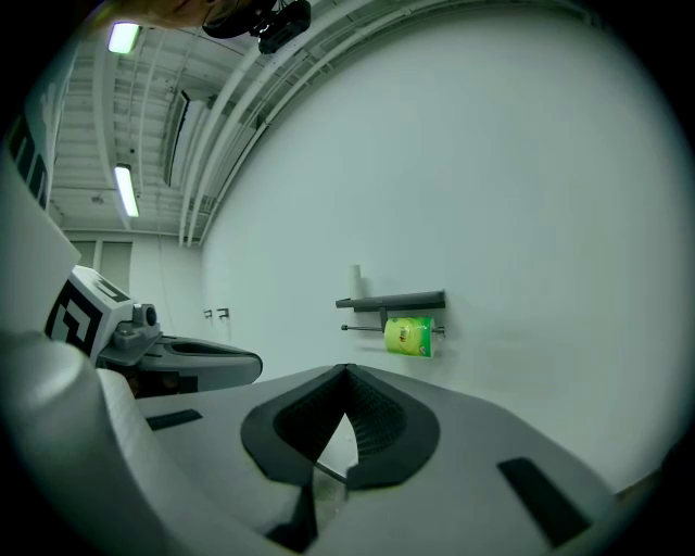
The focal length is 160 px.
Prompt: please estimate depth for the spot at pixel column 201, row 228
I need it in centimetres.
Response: 241.0 cm

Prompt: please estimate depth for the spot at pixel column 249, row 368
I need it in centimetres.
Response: 12.6 cm

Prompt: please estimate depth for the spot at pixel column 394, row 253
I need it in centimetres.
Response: 46.8 cm

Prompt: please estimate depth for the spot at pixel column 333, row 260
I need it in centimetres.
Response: 60.7 cm

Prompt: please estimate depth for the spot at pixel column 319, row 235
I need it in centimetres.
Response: 65.1 cm

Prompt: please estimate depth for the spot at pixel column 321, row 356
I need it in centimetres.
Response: 65.2 cm

